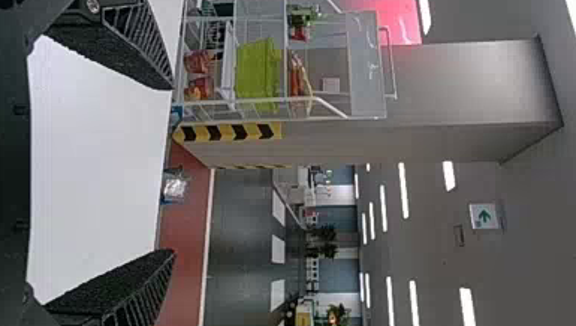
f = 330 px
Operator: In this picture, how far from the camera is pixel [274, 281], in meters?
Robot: 6.656 m.
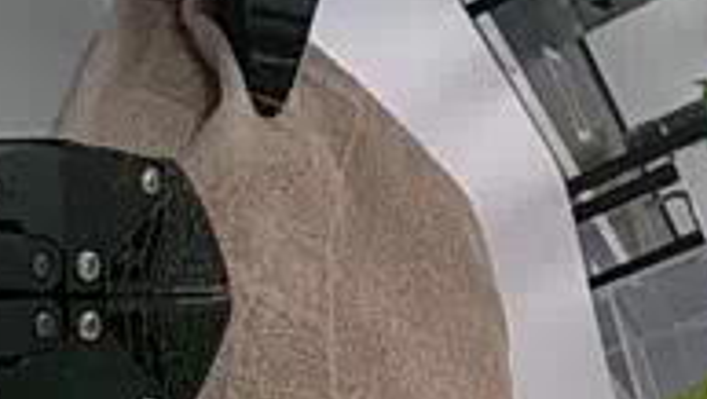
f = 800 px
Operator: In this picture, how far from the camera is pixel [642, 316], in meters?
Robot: 2.118 m.
